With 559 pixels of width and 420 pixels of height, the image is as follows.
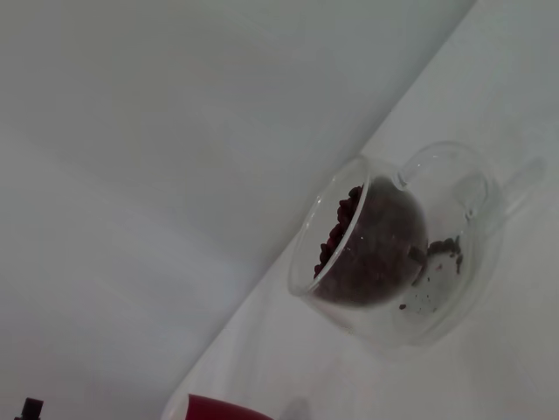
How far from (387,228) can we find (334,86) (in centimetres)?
30.0

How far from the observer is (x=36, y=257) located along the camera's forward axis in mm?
765

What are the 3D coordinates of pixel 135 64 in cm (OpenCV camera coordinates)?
(-15.5, -15.2, 55.3)

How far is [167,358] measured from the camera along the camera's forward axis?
87.3 centimetres

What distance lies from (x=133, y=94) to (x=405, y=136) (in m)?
0.30

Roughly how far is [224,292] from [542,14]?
0.54m

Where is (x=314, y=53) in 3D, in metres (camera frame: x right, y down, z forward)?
(0.028, -0.154, 0.519)

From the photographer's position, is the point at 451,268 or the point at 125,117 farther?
the point at 125,117

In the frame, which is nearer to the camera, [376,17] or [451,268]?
[451,268]

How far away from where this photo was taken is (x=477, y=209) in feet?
0.97

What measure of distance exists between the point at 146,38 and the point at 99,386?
671mm

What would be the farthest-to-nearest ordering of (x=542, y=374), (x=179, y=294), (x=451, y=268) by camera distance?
(x=179, y=294) > (x=451, y=268) > (x=542, y=374)

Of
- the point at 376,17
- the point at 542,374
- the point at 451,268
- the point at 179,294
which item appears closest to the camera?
the point at 542,374

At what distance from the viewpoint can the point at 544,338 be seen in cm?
21.1

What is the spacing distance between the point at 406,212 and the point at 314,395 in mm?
169

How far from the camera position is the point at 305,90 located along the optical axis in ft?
1.79

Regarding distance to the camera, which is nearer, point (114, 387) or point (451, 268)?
point (451, 268)

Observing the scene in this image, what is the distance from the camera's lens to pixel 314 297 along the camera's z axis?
28.5 cm

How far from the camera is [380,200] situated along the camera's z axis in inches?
10.58

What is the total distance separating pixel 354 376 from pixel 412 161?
17.0 cm

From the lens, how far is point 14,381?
3.235 feet

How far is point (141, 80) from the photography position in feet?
1.85

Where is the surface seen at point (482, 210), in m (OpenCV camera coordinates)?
(0.108, 0.000, 0.292)
